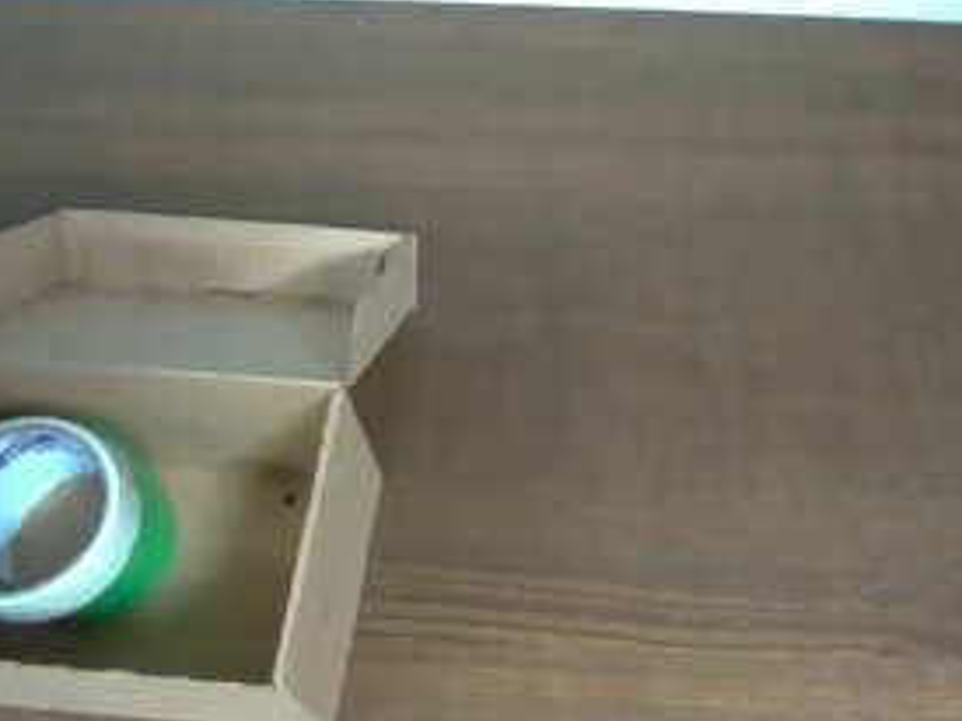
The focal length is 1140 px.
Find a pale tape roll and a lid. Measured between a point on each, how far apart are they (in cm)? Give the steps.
Pale tape roll: pixel (12, 467), depth: about 54.0 cm
Lid: pixel (89, 288), depth: about 60.9 cm
Difference in the image plane: about 9.4 cm
Depth difference = 60.9 - 54.0 = 6.9 cm
Total distance = sqrt(difference in the image plane^2 + depth difference^2) = sqrt(9.4^2 + 6.9^2) = 11.7 cm
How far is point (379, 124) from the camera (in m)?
0.692
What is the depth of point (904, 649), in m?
0.554
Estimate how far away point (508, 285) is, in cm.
64.2
